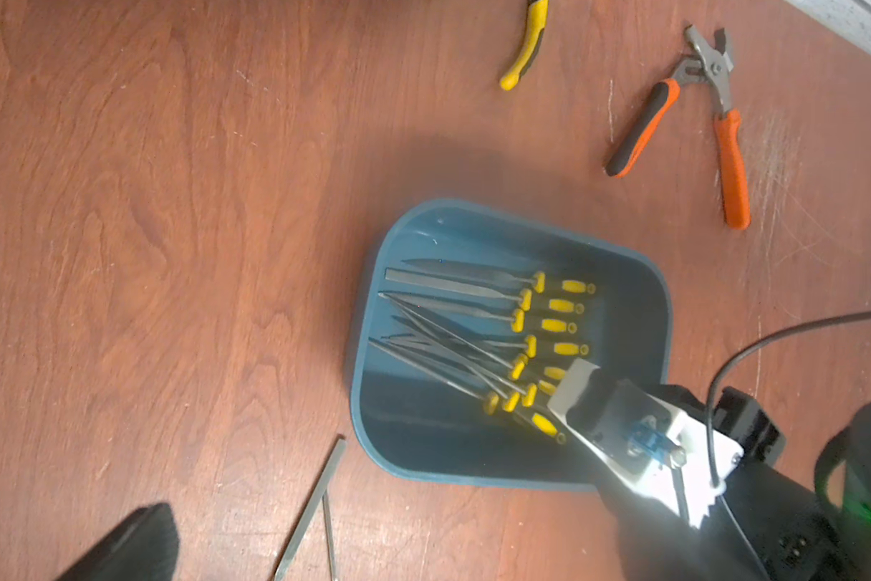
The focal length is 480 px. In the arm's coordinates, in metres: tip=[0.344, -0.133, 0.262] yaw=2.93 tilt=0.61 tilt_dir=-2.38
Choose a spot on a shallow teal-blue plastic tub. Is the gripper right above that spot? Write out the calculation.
Shallow teal-blue plastic tub: pixel (423, 431)
Spot straight below the gripper: (267, 334)
Offset right in the picture ≈ 0.107 m
Offset up in the picture ≈ -0.068 m
Picture right, in the arm's axes = (cos(yaw), sin(yaw)) = (cos(2.93), sin(2.93)) = (-0.978, 0.210)
Picture up, in the arm's axes = (-sin(yaw), cos(yaw)) = (-0.210, -0.978)
Move = offset right × picture right + offset up × picture up = 0.107 × (-0.978, 0.210) + (-0.068) × (-0.210, -0.978) = (-0.090, 0.089) m
Goal = tip + move = (0.344, -0.133) + (-0.090, 0.089) = (0.254, -0.044) m
Length of the move = √((-0.090)² + 0.089²) = 0.127 m
Lined up (within 0.02 m)? 0.127 ≥ 0.02, so no
